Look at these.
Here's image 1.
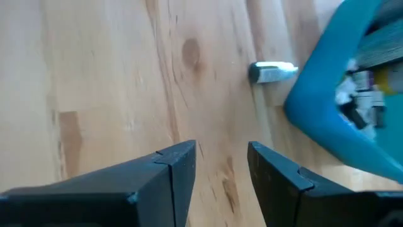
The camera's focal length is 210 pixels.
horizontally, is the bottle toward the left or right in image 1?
right
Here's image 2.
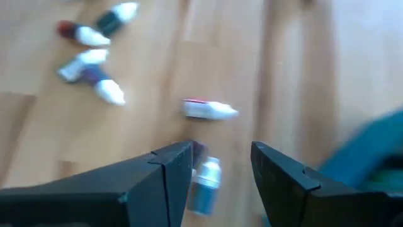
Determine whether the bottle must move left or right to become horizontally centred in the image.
right
